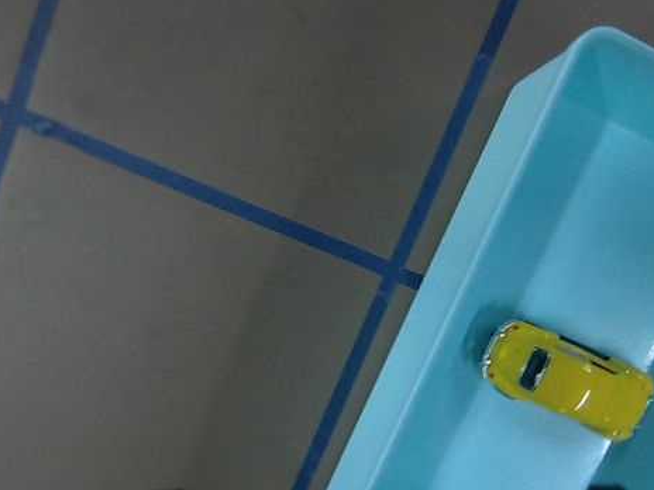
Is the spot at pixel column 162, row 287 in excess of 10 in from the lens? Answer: Yes.
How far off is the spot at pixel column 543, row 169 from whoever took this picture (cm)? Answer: Close to 39.6 cm.
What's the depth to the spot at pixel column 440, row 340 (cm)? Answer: 30.4 cm.
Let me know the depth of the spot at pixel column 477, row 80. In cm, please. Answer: Approximately 38.7 cm.
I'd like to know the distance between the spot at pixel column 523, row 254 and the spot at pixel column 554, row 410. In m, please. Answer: Approximately 0.095 m.
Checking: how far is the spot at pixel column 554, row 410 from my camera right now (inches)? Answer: Around 15.0 in.
